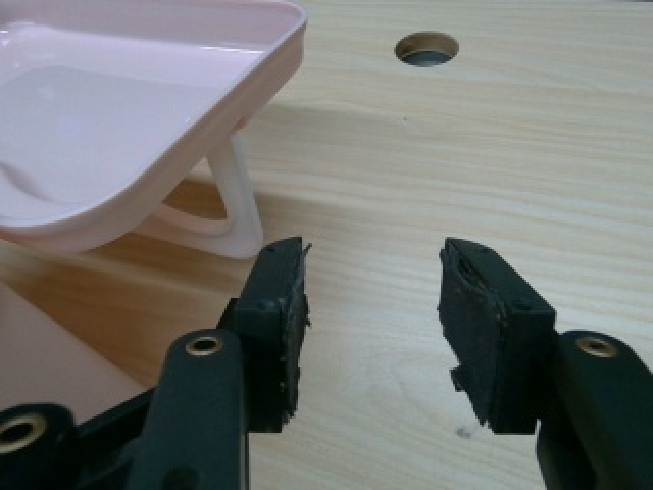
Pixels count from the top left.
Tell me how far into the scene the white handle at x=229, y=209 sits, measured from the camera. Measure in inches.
Looks like 8.8in.
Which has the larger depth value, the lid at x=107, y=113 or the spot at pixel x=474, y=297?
It's the lid at x=107, y=113.
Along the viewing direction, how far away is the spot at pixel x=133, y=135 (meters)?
0.196m or so.
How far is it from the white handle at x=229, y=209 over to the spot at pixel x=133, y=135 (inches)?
2.1in
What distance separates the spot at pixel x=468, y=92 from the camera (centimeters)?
I'd estimate 30.8cm.
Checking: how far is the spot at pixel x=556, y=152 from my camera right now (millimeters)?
About 265mm from the camera.
